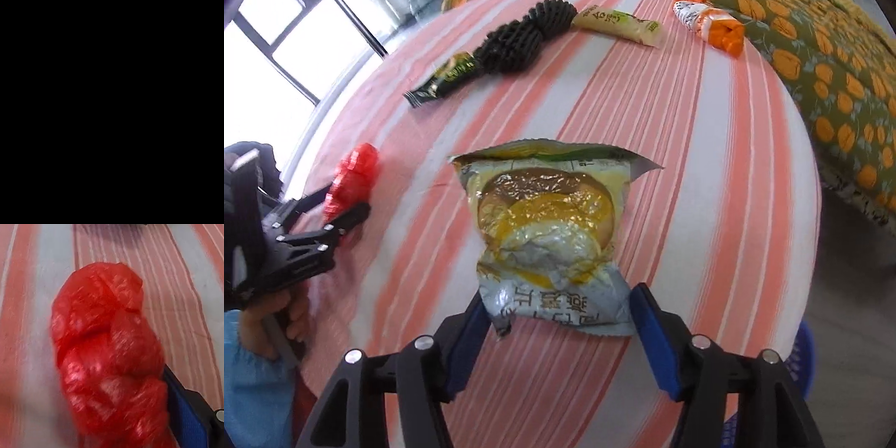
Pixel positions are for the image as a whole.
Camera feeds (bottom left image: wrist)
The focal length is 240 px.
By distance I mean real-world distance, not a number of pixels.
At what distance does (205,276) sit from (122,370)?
0.400 feet

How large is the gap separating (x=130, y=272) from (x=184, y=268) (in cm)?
7.3

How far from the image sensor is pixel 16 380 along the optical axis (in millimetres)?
109

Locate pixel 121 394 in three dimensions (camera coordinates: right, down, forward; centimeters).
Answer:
(0.4, 2.1, 8.4)

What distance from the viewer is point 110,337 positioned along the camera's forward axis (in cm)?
9.0

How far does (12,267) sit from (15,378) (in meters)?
0.076

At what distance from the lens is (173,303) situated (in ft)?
0.490

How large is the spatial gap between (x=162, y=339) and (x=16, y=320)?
8.5 cm

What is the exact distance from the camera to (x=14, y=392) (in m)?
0.106

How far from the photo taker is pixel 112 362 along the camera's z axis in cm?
8.5

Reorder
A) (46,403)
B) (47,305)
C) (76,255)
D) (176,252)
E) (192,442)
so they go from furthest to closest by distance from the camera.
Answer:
1. (176,252)
2. (76,255)
3. (47,305)
4. (46,403)
5. (192,442)

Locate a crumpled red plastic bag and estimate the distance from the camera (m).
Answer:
[106, 356], 0.086 m

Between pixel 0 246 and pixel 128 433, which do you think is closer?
pixel 128 433

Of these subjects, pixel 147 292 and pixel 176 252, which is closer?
pixel 147 292

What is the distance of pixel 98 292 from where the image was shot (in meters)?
0.101

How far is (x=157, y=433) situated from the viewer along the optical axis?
3.41 inches

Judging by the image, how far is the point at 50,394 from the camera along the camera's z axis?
0.110 m

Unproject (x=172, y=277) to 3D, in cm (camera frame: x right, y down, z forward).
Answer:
(4.5, -4.0, 16.0)
